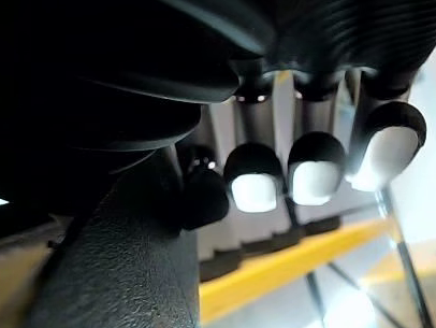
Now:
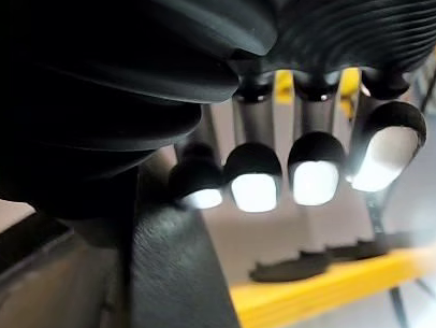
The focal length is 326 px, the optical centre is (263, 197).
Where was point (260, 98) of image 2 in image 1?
on the gripper
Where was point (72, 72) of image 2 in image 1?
on the gripper
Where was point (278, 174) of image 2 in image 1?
on the gripper
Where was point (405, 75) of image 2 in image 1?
on the gripper
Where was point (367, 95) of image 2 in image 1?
on the gripper
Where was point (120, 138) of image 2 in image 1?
on the gripper
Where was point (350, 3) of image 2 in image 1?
on the gripper
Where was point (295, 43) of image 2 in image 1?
on the gripper
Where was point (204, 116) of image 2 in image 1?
on the gripper
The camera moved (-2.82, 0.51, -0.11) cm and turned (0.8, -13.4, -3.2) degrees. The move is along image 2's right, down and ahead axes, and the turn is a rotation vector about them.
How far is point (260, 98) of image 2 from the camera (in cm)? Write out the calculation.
In image 1: it moves with the camera, so can't triangulate
Estimated depth ≈ 10.2 cm
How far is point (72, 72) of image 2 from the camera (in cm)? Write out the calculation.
In image 1: it moves with the camera, so can't triangulate
Estimated depth ≈ 5.1 cm
